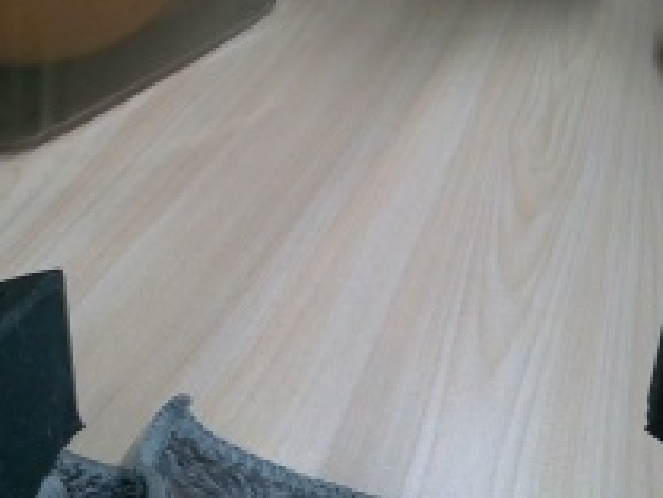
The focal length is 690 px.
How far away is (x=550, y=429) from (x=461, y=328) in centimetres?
4.2

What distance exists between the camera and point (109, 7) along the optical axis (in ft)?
0.74

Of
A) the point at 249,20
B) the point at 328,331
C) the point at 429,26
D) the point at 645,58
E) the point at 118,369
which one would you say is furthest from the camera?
the point at 645,58

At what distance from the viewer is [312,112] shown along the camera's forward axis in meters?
0.29

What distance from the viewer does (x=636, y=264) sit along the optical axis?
11.11 inches

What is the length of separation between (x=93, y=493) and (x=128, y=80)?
0.16 m

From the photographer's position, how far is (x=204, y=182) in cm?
24.5

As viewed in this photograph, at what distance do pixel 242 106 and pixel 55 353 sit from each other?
20.7 cm

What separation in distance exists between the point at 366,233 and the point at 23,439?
0.18 meters

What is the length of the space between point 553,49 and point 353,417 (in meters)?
0.29

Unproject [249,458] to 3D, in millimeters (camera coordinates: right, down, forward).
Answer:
(-20, 51, 166)

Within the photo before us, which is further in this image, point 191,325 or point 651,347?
point 651,347

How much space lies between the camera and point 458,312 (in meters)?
0.24

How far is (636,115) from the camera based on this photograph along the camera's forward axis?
374 mm

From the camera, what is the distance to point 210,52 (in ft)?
0.99

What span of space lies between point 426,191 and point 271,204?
67 millimetres

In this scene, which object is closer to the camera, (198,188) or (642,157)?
(198,188)

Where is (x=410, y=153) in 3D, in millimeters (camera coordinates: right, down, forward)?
(33, -40, 292)

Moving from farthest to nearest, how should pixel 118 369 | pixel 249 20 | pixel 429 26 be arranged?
pixel 429 26 > pixel 249 20 > pixel 118 369

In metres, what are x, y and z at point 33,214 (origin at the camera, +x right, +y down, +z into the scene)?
(-0.094, -0.011, 0.213)

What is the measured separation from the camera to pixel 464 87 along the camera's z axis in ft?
1.13

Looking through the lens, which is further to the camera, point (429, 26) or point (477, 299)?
point (429, 26)

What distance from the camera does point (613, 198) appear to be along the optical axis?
0.31 meters
